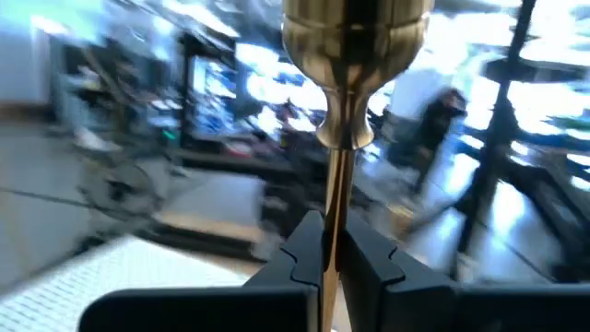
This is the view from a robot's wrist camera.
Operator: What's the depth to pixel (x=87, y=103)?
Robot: about 3.96m
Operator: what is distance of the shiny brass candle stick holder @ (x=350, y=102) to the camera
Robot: about 0.08m
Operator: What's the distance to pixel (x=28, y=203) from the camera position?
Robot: about 2.58m
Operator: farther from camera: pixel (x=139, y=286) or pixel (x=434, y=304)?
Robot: pixel (x=139, y=286)
